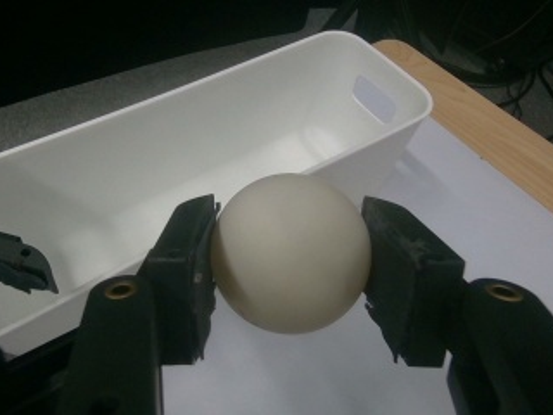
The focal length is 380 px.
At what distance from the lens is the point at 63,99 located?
49.77 inches

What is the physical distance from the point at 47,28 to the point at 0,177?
1.04 m

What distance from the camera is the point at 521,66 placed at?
1.47 meters

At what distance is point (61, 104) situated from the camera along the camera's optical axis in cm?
125.1

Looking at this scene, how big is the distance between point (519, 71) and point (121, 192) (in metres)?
1.67

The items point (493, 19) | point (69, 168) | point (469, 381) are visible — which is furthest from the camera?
point (493, 19)

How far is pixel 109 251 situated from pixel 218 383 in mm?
120

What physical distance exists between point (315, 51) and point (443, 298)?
239mm

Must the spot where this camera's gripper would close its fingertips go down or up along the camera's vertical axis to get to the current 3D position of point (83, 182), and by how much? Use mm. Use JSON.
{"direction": "up", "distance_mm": 23}

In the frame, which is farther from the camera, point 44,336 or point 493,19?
point 493,19

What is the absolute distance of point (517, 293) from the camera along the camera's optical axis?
0.07 meters

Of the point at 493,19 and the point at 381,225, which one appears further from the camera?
the point at 493,19

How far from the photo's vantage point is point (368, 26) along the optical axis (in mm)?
1385

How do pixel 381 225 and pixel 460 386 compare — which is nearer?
pixel 460 386

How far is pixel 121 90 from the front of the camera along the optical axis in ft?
4.28

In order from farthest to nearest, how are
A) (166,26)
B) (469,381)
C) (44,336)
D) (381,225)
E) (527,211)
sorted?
(166,26) > (527,211) > (44,336) > (381,225) > (469,381)

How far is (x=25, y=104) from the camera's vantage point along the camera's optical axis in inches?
48.98

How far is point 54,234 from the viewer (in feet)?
0.81

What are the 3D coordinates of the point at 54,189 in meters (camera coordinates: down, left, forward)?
(-0.011, 0.137, 0.222)

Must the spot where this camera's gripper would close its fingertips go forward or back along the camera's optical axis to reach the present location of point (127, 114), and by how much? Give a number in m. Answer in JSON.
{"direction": "forward", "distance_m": 0.101}

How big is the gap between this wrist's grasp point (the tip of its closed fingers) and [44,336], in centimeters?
13.0

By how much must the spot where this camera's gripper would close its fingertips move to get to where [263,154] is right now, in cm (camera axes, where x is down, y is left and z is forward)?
(-5.2, 1.2, 21.0)

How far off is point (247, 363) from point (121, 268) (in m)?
0.11

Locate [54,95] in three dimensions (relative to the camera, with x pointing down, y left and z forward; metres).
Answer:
(-0.396, 0.787, 1.271)

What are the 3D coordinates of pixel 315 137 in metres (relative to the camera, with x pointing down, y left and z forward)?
(-0.062, -0.034, 0.336)

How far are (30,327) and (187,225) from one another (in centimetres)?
11.7

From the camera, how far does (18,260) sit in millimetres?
122
